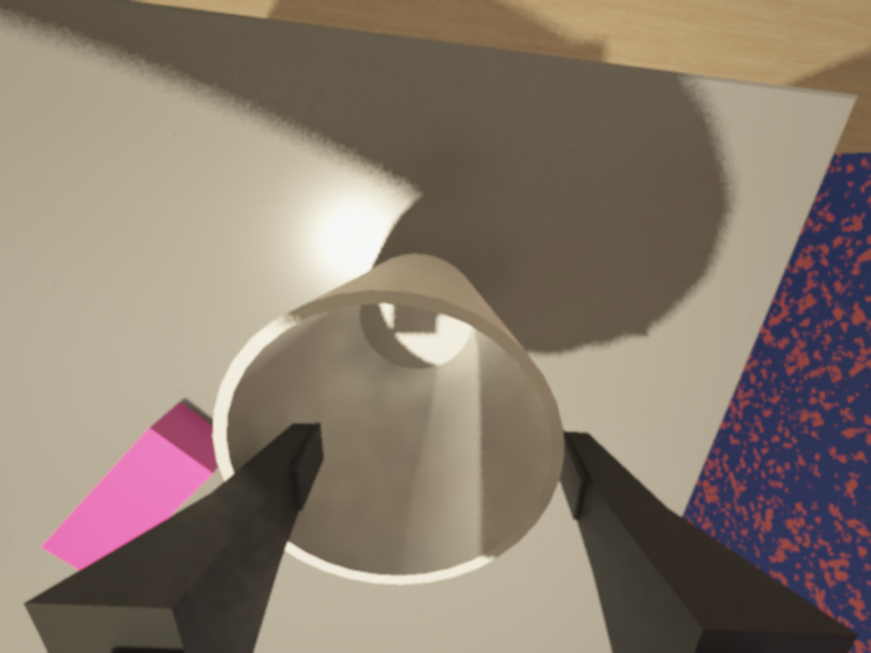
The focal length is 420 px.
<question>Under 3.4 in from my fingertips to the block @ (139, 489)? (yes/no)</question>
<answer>no</answer>
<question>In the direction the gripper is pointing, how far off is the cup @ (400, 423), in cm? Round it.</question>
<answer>Around 4 cm to go.</answer>
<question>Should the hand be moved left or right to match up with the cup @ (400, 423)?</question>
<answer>Left, judging by the image.</answer>
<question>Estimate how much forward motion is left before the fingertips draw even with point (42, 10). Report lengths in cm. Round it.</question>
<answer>Approx. 9 cm.</answer>
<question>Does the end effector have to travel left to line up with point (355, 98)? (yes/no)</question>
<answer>yes</answer>
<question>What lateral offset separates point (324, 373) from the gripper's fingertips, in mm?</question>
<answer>Probably 44 mm left.</answer>
